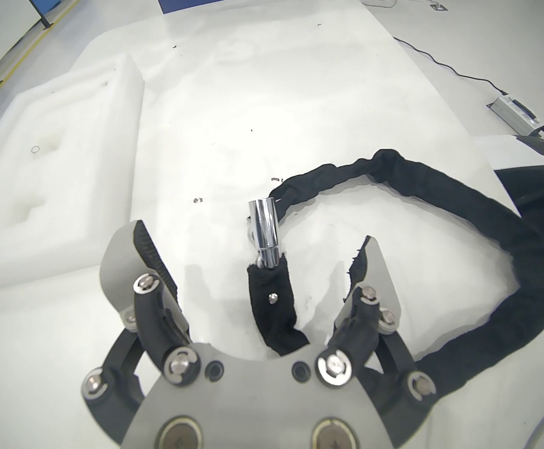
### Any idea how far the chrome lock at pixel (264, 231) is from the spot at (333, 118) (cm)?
17.6 centimeters

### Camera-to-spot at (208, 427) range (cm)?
4.8 centimeters

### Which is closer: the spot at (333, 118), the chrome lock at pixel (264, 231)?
the chrome lock at pixel (264, 231)

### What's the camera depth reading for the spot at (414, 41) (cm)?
129.9 centimeters

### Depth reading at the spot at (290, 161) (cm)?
20.5 centimeters

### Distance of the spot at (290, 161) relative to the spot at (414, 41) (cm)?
197.0 centimeters

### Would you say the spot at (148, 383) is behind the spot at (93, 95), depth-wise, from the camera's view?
no

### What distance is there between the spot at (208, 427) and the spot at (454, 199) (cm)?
20.4 centimeters

